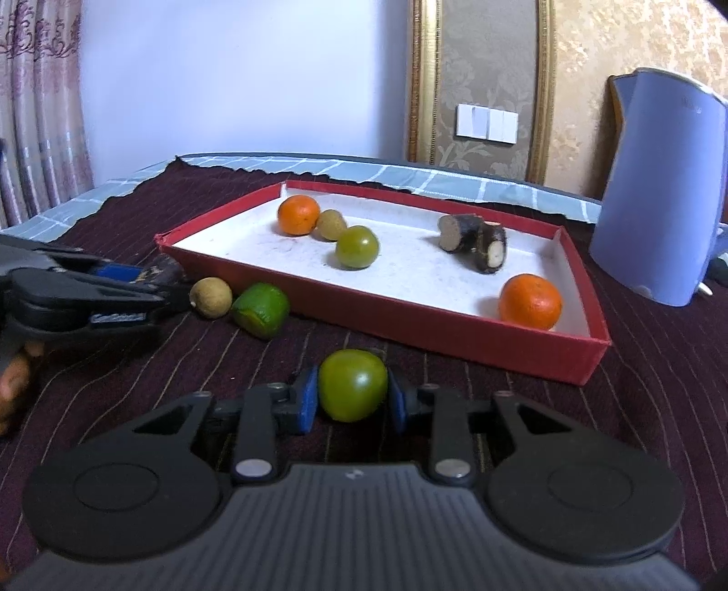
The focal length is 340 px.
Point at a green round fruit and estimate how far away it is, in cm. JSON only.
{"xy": [350, 384], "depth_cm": 12.5}
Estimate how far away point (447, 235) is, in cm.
29.4
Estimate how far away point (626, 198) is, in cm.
25.1
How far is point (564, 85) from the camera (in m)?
0.72
